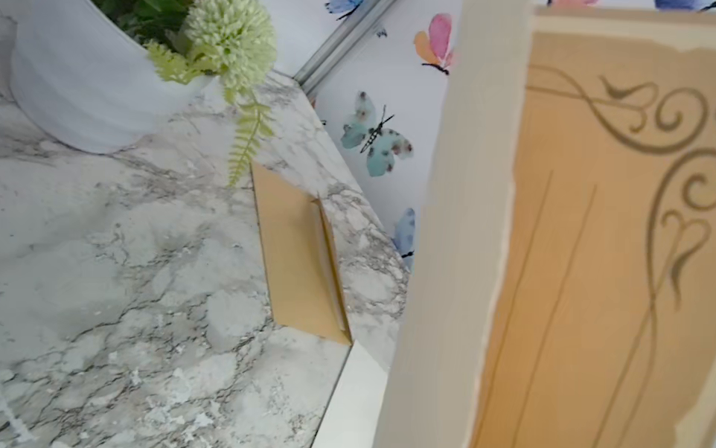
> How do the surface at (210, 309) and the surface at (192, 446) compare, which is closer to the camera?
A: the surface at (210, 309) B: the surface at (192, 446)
B: the surface at (192, 446)
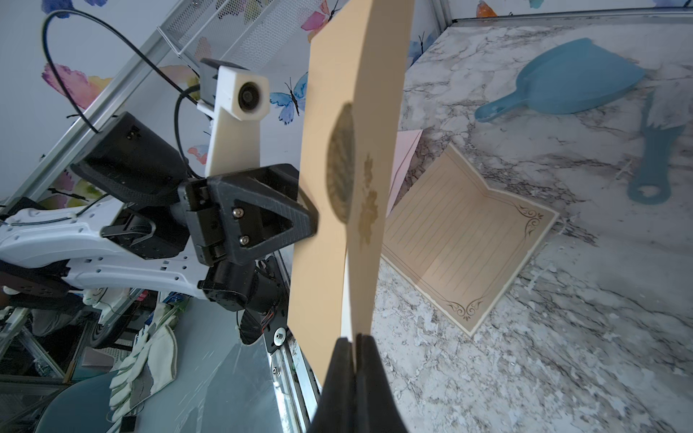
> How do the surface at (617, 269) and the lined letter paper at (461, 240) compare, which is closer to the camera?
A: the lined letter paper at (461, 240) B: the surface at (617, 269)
B: the surface at (617, 269)
